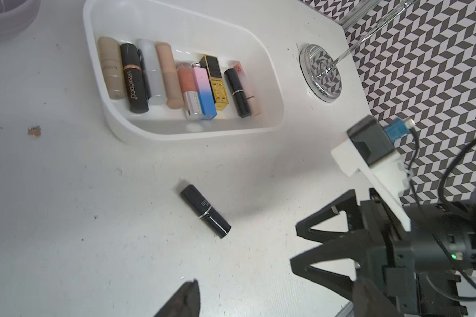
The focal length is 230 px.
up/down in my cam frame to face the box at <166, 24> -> Up
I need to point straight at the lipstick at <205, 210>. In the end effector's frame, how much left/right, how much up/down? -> Left 0.078 meters, then down 0.105 meters
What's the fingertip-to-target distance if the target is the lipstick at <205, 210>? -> 0.216 meters
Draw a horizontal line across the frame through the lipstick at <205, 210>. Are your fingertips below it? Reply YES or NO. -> YES
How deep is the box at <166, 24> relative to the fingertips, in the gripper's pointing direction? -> 0.290 meters
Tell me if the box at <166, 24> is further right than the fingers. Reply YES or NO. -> NO
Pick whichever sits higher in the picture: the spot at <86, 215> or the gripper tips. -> The spot at <86, 215>
